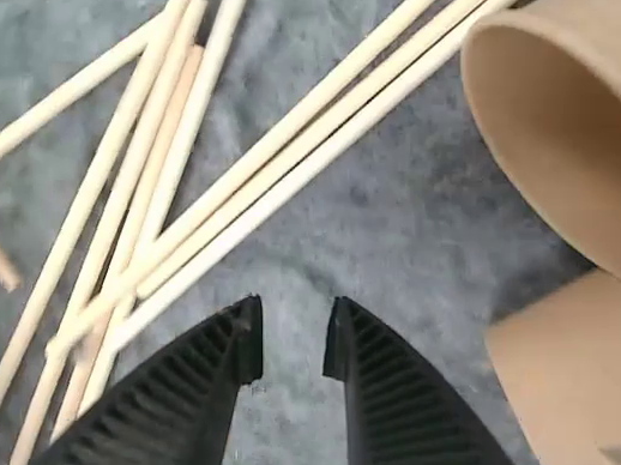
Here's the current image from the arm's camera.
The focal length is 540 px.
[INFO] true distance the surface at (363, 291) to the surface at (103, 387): 9cm.
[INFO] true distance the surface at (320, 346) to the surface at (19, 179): 11cm.
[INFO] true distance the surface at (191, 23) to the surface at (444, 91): 8cm.
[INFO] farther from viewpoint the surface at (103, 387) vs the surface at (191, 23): The surface at (103, 387).
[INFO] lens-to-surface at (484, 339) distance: 16cm.
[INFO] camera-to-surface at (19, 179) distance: 17cm.
